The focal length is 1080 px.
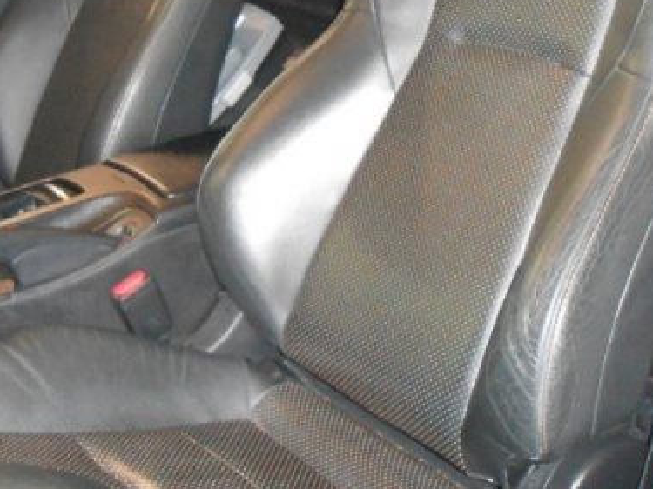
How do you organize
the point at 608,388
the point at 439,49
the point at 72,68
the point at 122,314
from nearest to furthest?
the point at 608,388 < the point at 439,49 < the point at 122,314 < the point at 72,68

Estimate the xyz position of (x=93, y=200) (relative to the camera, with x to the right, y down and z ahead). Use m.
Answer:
(-0.36, -0.07, 1.66)

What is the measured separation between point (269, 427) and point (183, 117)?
0.74 meters

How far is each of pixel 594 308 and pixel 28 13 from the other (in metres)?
1.49

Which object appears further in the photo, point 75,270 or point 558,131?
point 75,270

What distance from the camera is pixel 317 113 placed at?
140 centimetres

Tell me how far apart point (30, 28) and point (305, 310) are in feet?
3.50

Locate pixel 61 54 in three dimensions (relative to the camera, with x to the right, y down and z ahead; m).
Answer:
(-0.53, -0.38, 2.10)

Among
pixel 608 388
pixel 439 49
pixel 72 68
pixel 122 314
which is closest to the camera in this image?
pixel 608 388

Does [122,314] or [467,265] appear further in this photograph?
[122,314]

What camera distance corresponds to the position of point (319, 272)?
56.1 inches

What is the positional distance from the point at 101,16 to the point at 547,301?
1.27 m

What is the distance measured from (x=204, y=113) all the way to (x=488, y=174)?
0.87 meters

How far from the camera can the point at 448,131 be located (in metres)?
1.33

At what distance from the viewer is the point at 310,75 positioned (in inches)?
55.1

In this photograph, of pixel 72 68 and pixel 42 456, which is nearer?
pixel 42 456

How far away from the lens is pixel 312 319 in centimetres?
142

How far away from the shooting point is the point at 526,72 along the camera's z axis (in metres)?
1.28

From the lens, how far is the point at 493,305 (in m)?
1.24

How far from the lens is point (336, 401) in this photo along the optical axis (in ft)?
4.67

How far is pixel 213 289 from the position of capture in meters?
1.73

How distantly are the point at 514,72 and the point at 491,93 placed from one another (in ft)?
0.12

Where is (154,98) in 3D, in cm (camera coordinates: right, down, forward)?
(-30, -26, 188)
